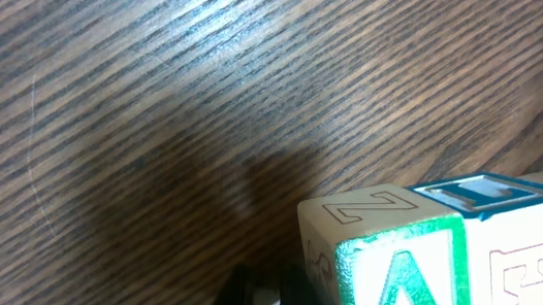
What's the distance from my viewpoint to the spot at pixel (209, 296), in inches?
3.7 inches.
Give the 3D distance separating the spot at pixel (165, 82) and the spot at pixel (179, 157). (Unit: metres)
0.020 metres.
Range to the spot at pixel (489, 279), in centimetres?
7.4 centimetres.
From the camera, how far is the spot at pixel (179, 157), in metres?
0.089 metres.
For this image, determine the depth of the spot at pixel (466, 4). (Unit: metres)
0.097 metres.
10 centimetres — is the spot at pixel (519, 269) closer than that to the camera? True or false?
True.
